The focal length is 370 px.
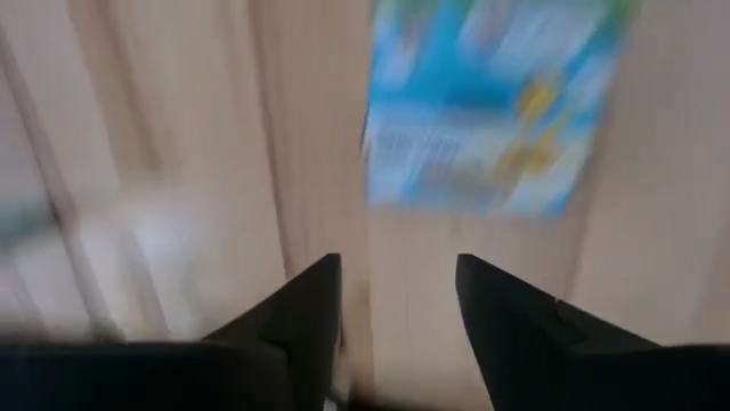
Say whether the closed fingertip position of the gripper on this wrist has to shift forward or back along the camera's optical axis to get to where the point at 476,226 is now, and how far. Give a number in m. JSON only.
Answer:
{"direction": "forward", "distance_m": 0.051}

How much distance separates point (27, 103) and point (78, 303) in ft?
0.444

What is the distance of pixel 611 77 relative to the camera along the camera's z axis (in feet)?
0.416

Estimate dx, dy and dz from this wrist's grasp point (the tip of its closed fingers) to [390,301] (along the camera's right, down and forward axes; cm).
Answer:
(0.1, 2.8, 7.7)

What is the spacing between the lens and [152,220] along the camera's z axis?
206 millimetres

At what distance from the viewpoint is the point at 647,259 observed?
0.147 meters

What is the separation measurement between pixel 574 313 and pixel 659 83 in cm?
10.4

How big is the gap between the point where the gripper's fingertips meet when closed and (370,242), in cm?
6.7

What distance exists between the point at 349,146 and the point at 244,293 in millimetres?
109

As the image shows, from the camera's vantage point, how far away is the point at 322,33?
0.145 meters

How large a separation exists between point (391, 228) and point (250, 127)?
80 millimetres

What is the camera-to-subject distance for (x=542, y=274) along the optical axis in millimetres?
161

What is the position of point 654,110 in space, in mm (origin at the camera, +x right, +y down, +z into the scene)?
(100, -34, 127)

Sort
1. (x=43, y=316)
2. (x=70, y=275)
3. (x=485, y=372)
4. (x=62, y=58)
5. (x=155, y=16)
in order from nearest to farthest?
(x=485, y=372), (x=155, y=16), (x=62, y=58), (x=70, y=275), (x=43, y=316)

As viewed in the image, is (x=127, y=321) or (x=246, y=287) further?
(x=127, y=321)

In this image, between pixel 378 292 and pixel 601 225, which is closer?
pixel 601 225

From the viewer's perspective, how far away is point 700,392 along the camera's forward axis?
37 mm

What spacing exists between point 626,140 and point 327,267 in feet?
0.388

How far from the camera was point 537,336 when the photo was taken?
64 millimetres

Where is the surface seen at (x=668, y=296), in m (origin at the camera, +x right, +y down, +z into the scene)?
(0.124, 0.036, 0.151)

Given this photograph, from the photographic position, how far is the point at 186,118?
17.5cm

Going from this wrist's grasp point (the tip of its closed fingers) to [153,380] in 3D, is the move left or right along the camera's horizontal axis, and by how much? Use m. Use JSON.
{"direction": "left", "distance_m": 0.031}

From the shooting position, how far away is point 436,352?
0.192 m

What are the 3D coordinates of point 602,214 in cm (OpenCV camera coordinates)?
(9.3, 0.2, 14.5)

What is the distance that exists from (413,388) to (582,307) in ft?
0.327

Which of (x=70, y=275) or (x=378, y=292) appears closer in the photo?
(x=378, y=292)

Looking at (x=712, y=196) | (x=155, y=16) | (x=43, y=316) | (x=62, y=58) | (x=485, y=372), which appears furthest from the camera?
(x=43, y=316)
